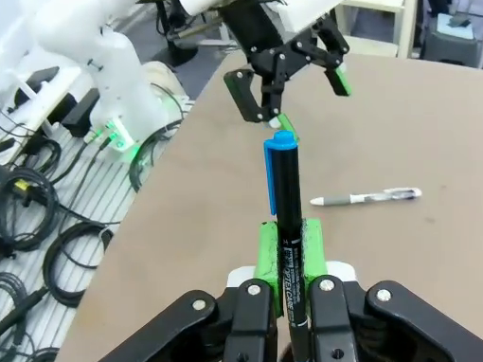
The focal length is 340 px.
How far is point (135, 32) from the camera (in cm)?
268.1
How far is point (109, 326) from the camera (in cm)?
33.8
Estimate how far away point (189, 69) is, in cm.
226.1
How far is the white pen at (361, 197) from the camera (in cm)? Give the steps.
True size ≈ 14.3 cm
Opposite edges: (310, 202), (421, 192)
Size in the image = sqrt((421 - 310)^2 + (202 - 192)^2) = 111 px
Distance from the camera = focal length * true size / size in the image = 340 * 14.3 / 111 = 43.8 cm
